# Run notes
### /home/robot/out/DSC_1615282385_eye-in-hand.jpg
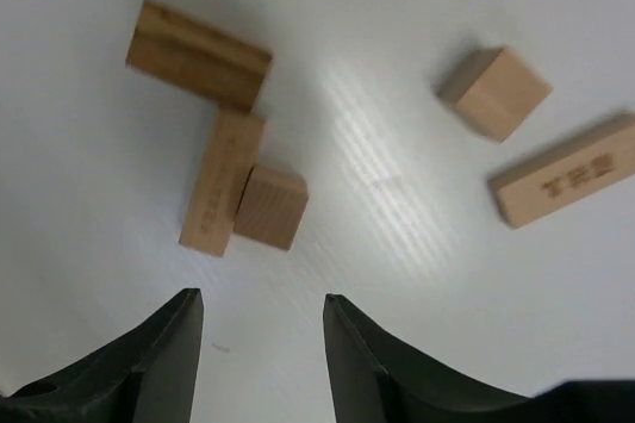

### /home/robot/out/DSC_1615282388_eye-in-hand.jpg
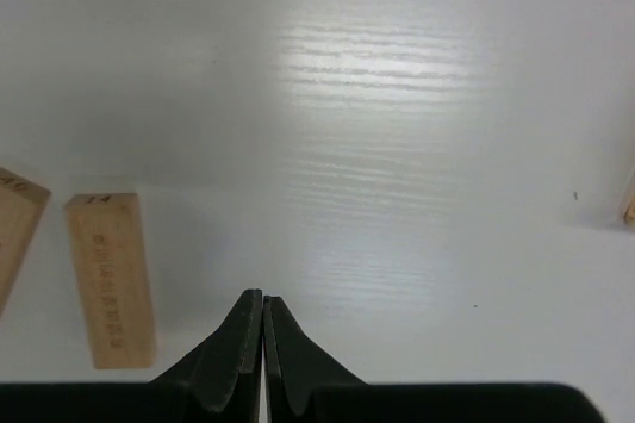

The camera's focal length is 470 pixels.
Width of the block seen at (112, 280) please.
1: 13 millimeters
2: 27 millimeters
2
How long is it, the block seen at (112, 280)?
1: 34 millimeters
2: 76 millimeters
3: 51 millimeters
2
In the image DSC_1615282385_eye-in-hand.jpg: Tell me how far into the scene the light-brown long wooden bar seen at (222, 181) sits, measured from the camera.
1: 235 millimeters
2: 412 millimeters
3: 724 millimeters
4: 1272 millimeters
1
